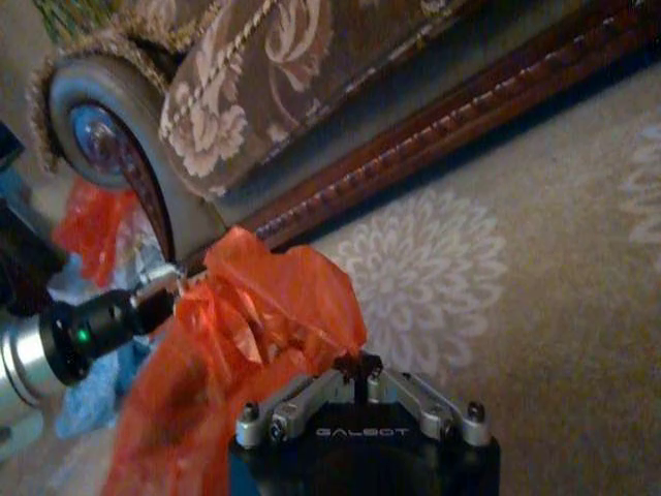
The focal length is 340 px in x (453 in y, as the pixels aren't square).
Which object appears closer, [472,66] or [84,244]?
[472,66]

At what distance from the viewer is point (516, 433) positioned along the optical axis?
399mm

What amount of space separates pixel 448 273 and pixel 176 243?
744 millimetres

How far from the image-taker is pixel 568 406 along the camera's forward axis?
386mm

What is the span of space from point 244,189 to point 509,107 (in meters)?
0.591

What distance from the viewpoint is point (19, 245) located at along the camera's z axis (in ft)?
6.034

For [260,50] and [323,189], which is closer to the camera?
[260,50]

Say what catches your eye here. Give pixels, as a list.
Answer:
- bag [248, 319]

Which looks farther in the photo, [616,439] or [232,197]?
[232,197]

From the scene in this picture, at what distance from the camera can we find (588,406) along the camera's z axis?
1.230 ft

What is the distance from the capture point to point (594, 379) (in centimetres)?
38.7

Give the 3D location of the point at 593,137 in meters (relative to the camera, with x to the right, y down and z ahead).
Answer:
(0.467, -0.157, 0.602)

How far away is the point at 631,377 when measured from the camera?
1.208ft

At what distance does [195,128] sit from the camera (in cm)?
68.2

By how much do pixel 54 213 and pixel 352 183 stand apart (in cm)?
211.8

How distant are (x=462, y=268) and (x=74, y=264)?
4.342ft

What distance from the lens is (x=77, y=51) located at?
745 millimetres

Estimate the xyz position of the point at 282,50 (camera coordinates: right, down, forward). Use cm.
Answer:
(-8.8, -26.4, 57.9)
